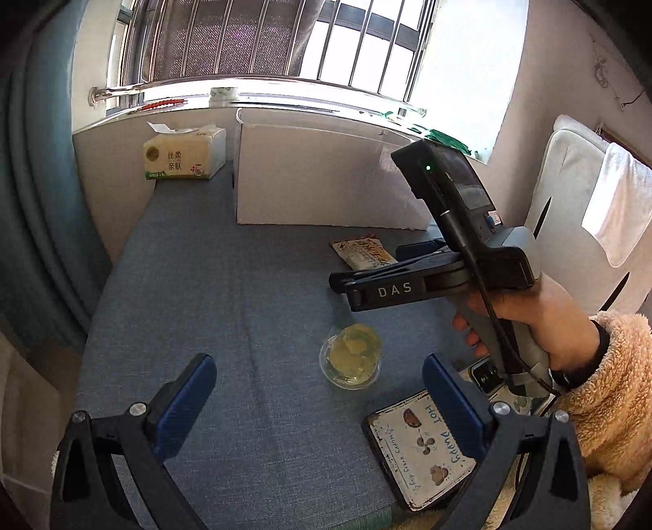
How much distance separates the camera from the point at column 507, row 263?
It's 10.8 cm away.
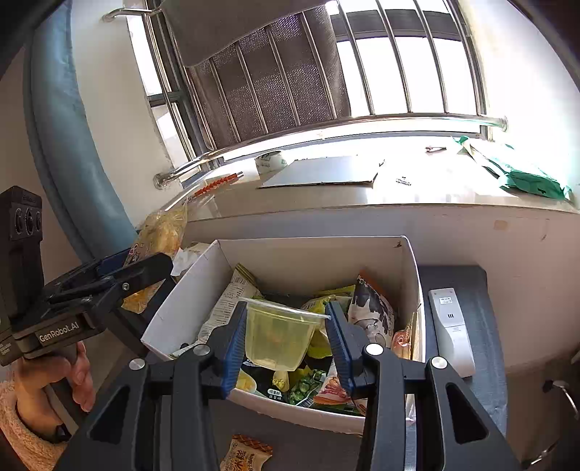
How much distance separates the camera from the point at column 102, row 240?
It's 47.1 cm away.
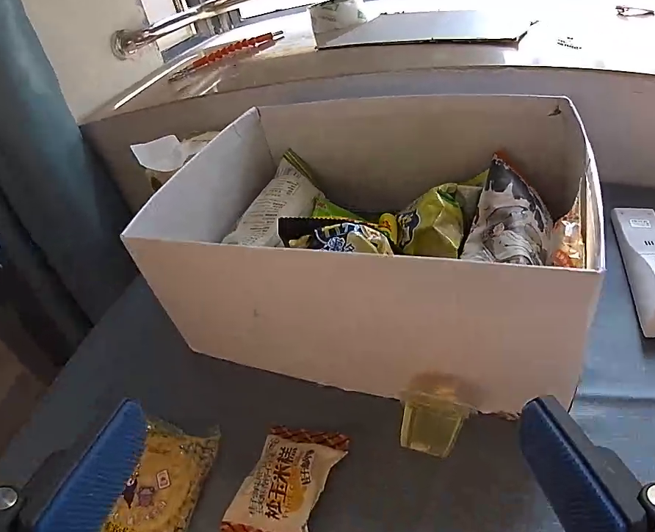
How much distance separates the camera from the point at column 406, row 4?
It's 74.4 cm away.
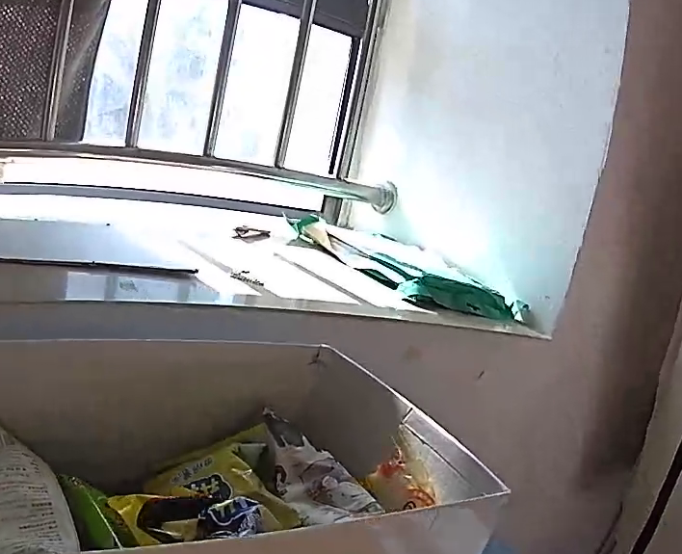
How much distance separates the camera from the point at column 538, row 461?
It's 92.0 cm away.
